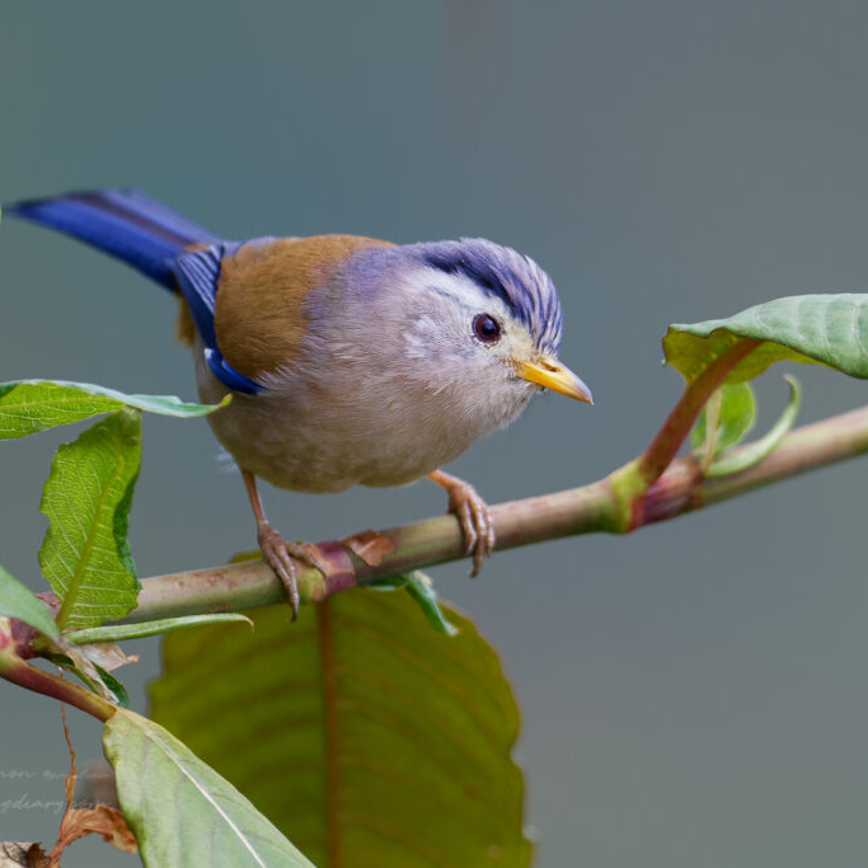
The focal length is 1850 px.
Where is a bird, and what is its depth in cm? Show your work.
Location: (341, 350)
Edges: (8, 210), (591, 402)
Apparent size = √((591 - 8)² + (402 - 210)²) = 614 px
Real size ≈ 11.0 cm
Depth = focal length · real size / apparent size = 1850 · 11.0 / 614 = 33.1 cm
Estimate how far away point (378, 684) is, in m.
0.278
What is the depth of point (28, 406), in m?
0.207
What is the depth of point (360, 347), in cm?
33.1
